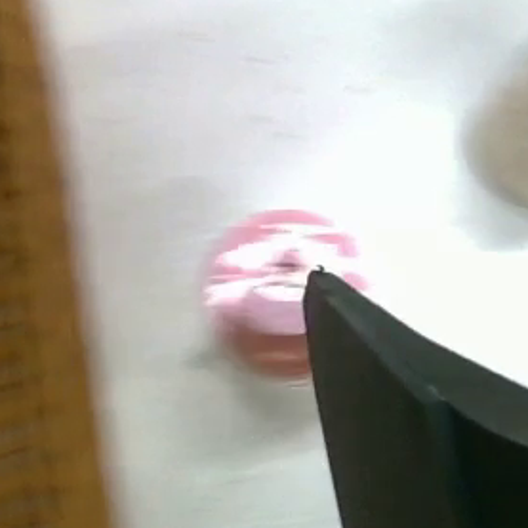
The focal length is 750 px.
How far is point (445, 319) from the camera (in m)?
0.30
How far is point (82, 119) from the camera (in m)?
0.35
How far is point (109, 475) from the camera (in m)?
0.30
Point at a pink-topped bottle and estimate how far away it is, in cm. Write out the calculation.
Position in the image: (265, 258)
Edges: (235, 356), (321, 217)
Apparent span = sqrt((321 - 235)**2 + (356 - 217)**2) = 163 px
Physical span ~ 4.6 cm
Distance = focal length * physical span / apparent span = 750 * 4.6 / 163 = 21.2 cm
